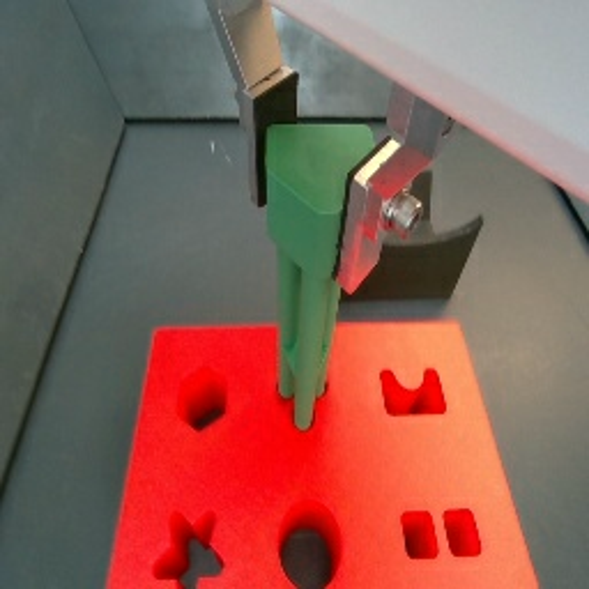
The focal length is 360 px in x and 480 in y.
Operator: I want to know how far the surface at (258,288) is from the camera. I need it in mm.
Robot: 348 mm
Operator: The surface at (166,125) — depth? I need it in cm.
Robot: 47.9 cm
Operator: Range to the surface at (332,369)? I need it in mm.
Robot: 252 mm
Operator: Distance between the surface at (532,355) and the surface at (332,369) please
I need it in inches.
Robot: 7.7 in
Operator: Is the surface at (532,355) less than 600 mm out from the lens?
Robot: yep
